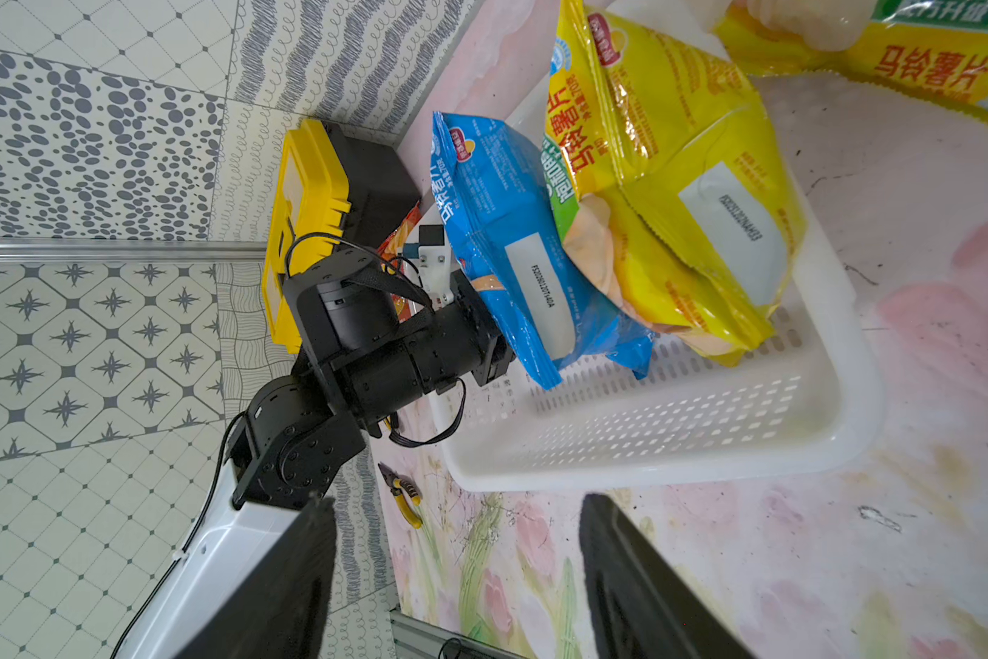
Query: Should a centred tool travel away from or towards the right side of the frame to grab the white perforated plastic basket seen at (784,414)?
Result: Towards
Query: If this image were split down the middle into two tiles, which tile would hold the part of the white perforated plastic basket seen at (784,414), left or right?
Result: Right
